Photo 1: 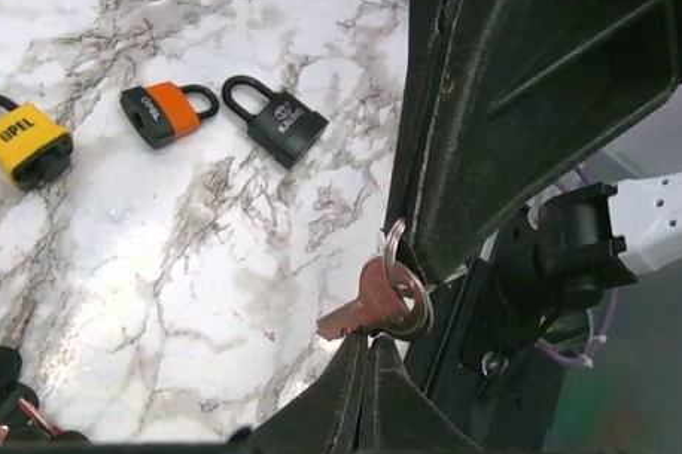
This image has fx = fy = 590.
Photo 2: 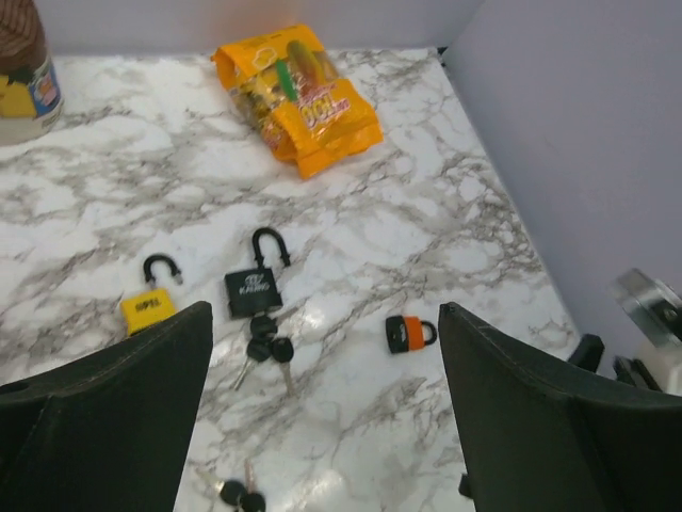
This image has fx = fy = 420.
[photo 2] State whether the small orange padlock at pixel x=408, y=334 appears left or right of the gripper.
Right
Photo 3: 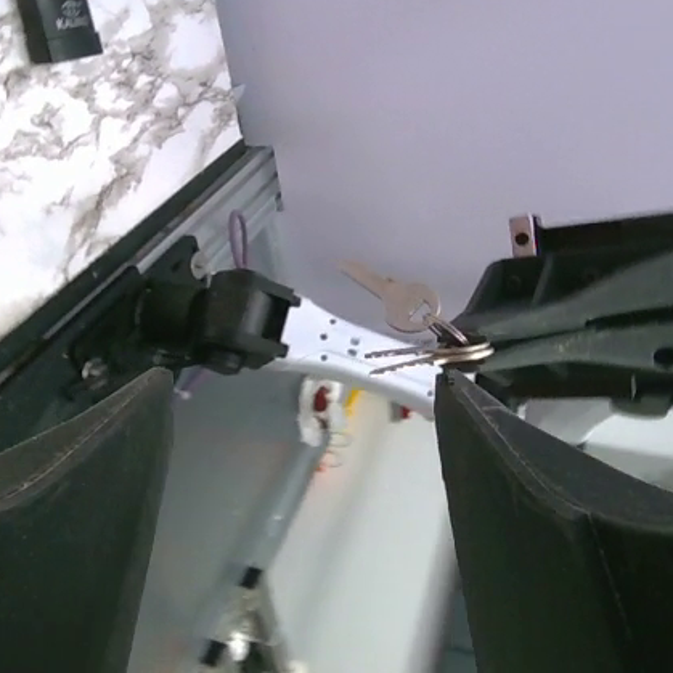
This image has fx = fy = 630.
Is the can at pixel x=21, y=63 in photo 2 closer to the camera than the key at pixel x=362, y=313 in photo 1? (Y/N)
N
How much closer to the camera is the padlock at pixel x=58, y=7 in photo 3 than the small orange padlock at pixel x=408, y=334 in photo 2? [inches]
2.7in
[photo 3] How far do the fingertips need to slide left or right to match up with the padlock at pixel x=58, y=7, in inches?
7.3in left
